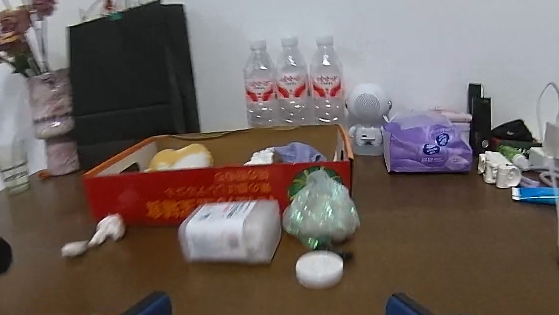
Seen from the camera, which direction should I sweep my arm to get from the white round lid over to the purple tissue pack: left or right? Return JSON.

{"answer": "right"}

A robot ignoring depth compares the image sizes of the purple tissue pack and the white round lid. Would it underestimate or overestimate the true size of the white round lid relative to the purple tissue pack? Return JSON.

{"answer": "overestimate"}

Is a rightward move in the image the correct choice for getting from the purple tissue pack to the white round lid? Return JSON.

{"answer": "no"}

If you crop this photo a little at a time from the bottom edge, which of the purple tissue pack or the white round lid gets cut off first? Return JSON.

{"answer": "the white round lid"}

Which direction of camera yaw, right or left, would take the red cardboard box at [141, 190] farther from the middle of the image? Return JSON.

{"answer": "right"}

